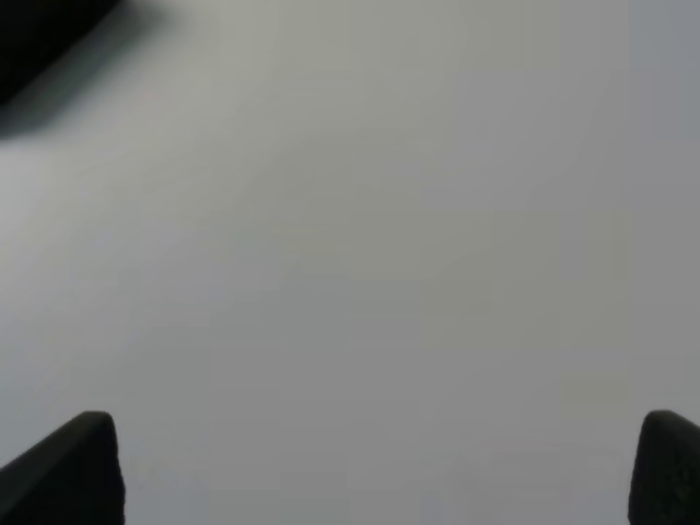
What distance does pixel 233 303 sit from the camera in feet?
1.35

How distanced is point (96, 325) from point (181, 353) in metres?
0.05

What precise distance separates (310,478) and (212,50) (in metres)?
0.29

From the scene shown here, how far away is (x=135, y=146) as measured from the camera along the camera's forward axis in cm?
43.3

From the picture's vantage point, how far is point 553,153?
454mm

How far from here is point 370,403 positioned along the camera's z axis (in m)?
0.40

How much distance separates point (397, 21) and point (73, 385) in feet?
1.06

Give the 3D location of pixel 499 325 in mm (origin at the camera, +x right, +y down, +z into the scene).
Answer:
(97, 37, 419)

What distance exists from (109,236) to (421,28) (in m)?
0.26

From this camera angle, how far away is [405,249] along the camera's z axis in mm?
429

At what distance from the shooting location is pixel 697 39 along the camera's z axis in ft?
1.59

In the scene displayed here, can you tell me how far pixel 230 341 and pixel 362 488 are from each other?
11.7 cm

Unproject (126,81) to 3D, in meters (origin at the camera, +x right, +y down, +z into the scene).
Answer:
(-0.148, -0.125, 0.446)

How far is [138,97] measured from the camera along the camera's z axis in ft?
1.45

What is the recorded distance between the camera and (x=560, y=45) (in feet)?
1.56

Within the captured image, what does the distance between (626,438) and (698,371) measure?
0.215ft

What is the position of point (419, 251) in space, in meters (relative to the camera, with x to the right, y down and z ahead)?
(0.047, -0.011, 0.430)

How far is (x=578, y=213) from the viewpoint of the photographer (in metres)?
0.44
